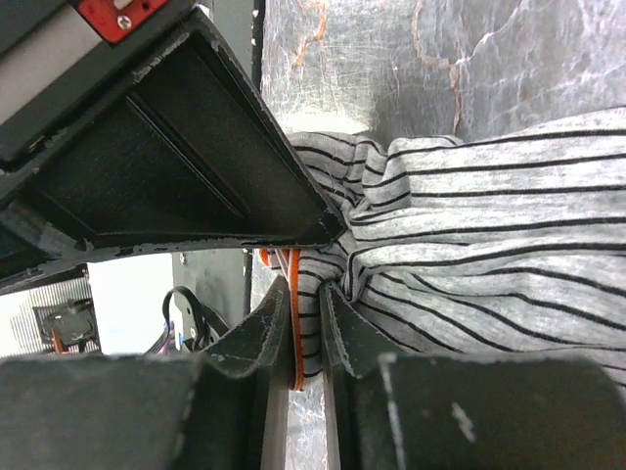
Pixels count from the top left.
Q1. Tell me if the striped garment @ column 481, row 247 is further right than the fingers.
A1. Yes

